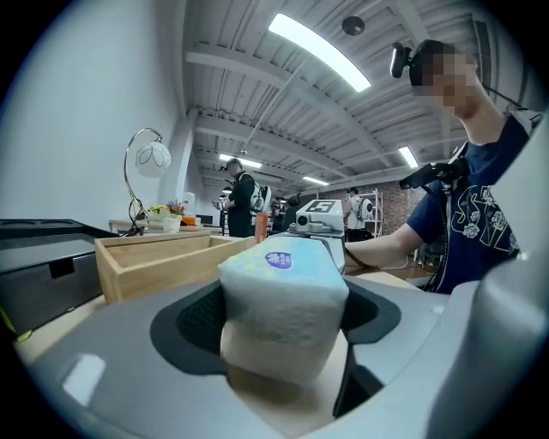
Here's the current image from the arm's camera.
Tell me which of the point at (x=266, y=333) and the point at (x=307, y=137) is more distant from the lens.
the point at (x=307, y=137)
How far is the point at (x=266, y=299) located from the point at (x=292, y=173)?
16.9 ft
So how far away from us is the point at (x=189, y=149) in this picture?
6.9 ft
